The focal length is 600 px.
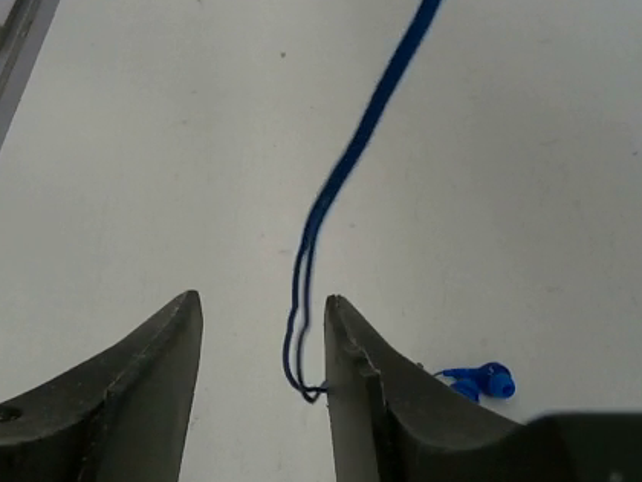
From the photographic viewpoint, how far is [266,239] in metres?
0.361

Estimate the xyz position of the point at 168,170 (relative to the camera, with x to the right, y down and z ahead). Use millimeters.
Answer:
(-103, -47, 400)

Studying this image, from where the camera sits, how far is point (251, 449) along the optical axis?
281mm

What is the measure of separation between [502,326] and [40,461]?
11.69 inches

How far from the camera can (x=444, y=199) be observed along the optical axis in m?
0.378

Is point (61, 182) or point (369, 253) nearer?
point (369, 253)

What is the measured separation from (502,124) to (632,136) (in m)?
0.084

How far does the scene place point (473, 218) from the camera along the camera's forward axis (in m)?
0.369

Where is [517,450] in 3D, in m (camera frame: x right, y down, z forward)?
(0.013, 0.014, 0.041)

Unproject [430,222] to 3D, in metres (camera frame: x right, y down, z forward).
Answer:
(0.066, -0.011, 0.367)

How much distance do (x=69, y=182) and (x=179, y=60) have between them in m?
0.147

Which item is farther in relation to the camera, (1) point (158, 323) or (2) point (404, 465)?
(1) point (158, 323)

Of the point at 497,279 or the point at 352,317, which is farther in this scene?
the point at 497,279

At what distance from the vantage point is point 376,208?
0.375m

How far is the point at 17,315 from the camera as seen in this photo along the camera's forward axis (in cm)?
32.9

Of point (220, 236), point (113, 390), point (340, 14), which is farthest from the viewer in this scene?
point (340, 14)

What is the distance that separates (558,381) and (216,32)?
38.0 centimetres

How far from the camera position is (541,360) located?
30.8 centimetres

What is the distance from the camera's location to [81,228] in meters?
0.369

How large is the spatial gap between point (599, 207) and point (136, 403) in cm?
35.0

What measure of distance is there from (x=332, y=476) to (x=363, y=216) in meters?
0.159

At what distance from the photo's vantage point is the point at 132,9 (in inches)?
20.93

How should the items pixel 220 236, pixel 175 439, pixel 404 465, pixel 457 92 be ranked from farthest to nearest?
pixel 457 92
pixel 220 236
pixel 175 439
pixel 404 465
